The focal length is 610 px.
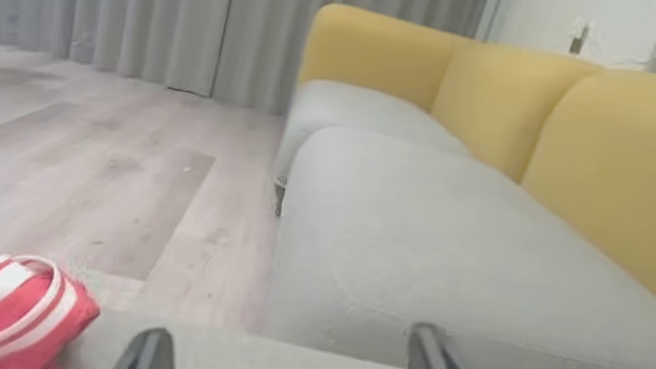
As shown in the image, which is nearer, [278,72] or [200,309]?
[200,309]

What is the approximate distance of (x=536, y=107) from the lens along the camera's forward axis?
177.0 centimetres

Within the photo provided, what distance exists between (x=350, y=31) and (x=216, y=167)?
1.021 metres

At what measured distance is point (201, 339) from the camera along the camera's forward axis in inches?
16.67

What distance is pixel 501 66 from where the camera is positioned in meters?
2.138

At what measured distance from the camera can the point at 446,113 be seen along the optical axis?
2.602 metres

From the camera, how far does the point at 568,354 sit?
2.207ft

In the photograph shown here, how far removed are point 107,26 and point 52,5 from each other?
33.7 cm

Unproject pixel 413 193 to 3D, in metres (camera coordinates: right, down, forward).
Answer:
(0.146, 0.018, 1.076)

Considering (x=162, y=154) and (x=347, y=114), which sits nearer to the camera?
(x=347, y=114)

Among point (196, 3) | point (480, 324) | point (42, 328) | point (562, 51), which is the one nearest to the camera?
point (42, 328)

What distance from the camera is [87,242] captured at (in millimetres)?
1382

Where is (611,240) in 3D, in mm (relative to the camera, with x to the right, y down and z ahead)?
(551, 111, 1213)

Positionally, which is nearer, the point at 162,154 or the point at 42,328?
the point at 42,328

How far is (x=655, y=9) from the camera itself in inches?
76.84

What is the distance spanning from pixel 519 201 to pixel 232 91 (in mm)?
2790

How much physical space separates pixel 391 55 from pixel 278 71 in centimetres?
108.1

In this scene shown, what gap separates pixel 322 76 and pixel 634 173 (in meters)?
1.929

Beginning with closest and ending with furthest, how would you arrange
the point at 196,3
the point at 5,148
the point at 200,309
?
the point at 200,309 → the point at 5,148 → the point at 196,3

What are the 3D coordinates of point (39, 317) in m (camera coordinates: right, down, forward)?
(-0.143, 0.065, 0.285)

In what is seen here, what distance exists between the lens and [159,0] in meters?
3.669

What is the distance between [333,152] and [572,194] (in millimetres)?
559

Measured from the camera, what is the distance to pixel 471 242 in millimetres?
874
